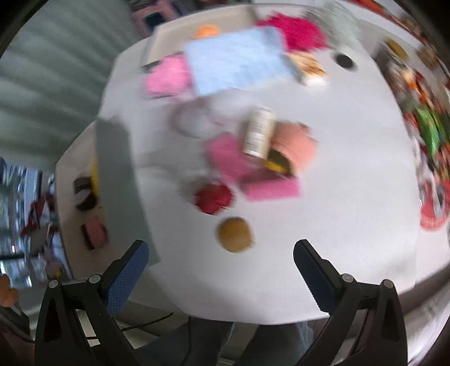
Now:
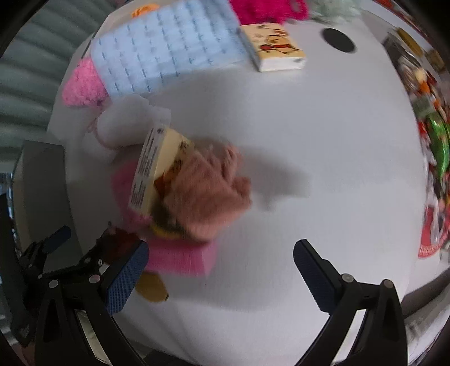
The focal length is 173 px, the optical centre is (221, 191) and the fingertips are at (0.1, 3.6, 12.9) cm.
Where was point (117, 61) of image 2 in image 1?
[204, 65]
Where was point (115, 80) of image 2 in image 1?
[204, 78]
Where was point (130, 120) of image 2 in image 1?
[240, 102]
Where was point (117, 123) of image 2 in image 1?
[228, 104]
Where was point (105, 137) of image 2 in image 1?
[215, 112]
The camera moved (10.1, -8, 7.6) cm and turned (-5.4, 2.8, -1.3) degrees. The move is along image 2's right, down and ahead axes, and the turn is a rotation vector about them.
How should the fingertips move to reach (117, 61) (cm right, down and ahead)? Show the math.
Match in image 1: (204, 65)
Lens distortion: too large to triangulate
Estimated depth ≈ 14.4 cm
Right of the camera ≈ -13.3 cm
Down from the camera ≈ -16.7 cm
From the fingertips = (right, down, depth) - fingertips = (-13.3, -16.7, 14.4) - (0.1, 3.6, 12.9) = (-13.4, -20.3, 1.5) cm
If I closed now, would that point be between the fingertips? no
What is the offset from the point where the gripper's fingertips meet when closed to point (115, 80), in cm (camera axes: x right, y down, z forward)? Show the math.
Match in image 1: (204, 78)
Lens distortion: too large to triangulate
Estimated depth ≈ 16.4 cm
Right of the camera ≈ -14.1 cm
Down from the camera ≈ -14.9 cm
From the fingertips = (right, down, depth) - fingertips = (-14.1, -14.9, 16.4) - (0.1, 3.6, 12.9) = (-14.2, -18.5, 3.5) cm
If I closed now, would that point be between the fingertips? no
